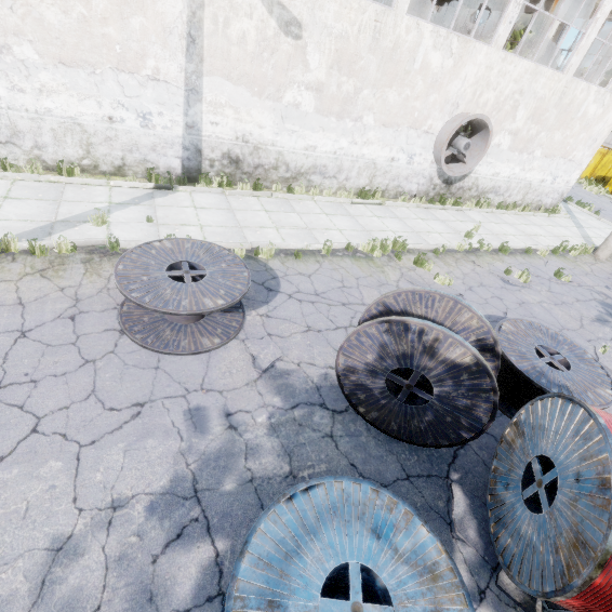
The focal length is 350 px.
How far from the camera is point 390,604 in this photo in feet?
9.59

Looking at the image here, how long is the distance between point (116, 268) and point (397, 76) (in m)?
10.3

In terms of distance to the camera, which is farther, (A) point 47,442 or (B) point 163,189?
(B) point 163,189

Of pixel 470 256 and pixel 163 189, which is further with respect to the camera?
pixel 470 256

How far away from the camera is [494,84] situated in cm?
1206

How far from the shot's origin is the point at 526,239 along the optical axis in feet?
44.7

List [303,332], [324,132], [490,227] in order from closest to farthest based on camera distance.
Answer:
[303,332]
[324,132]
[490,227]

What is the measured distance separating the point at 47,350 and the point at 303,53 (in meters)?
9.44

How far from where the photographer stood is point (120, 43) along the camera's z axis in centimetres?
794

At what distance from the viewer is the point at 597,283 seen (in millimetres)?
11711

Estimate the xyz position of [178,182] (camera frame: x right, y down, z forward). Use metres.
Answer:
(-3.72, -3.64, 10.13)

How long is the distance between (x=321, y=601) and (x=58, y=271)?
6.46 metres

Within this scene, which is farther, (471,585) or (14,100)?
(14,100)

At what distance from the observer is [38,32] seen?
7.38 meters

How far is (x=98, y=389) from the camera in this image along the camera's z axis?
15.5ft

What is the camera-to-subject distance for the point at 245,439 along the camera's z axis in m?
4.63

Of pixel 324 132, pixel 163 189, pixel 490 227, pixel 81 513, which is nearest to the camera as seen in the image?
pixel 81 513

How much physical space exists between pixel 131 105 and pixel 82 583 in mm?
9728

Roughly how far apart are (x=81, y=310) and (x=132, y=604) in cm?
418

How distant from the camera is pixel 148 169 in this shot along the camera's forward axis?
32.4ft

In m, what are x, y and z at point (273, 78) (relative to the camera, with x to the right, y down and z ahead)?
(-0.91, -6.32, 9.48)

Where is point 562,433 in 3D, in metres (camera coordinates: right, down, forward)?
(2.82, 1.39, 3.78)

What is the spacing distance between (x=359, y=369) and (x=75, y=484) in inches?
140
